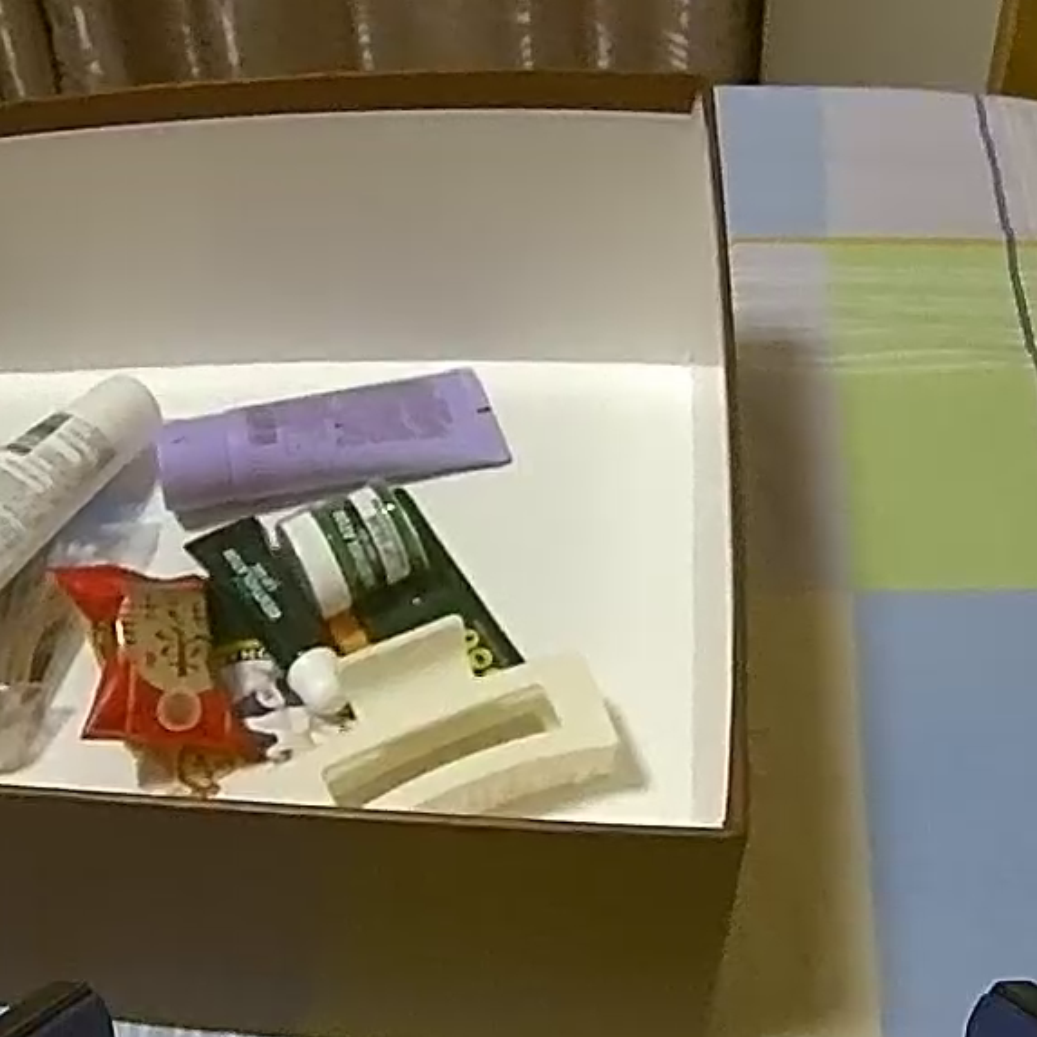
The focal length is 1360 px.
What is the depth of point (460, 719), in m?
0.344
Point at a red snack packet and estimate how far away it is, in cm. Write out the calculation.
Position in the image: (154, 694)
Endpoints: (143, 574), (173, 751)
Apparent size = sqrt((173 - 143)^2 + (751 - 574)^2) = 180 px
Real size: about 5.0 cm
Depth = focal length * real size / apparent size = 1360 * 5.0 / 180 = 37.8 cm
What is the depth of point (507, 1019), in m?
0.300
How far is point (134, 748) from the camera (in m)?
0.366
